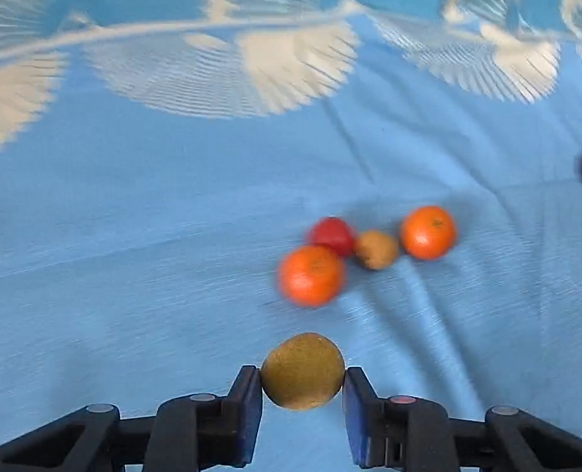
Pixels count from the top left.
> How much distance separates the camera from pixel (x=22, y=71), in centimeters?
Approx. 38.2 centimeters
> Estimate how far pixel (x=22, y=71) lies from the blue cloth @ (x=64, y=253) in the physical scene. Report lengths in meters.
Approx. 0.223 meters
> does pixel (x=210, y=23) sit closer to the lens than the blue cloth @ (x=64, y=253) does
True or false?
False
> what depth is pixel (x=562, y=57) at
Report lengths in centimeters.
Approx. 52.2 centimeters
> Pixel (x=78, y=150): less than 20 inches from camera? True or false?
True
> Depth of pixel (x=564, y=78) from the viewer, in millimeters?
Approx. 508 millimeters
